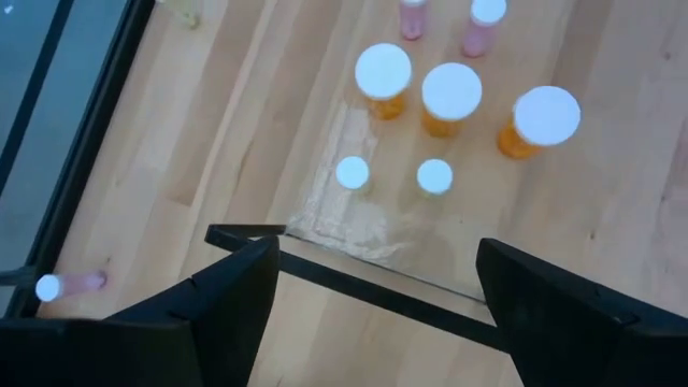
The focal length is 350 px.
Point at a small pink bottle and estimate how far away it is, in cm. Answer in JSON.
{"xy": [478, 38], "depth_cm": 30.5}
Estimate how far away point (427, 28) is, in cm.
34.6
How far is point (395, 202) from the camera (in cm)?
33.2
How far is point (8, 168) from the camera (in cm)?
140.9
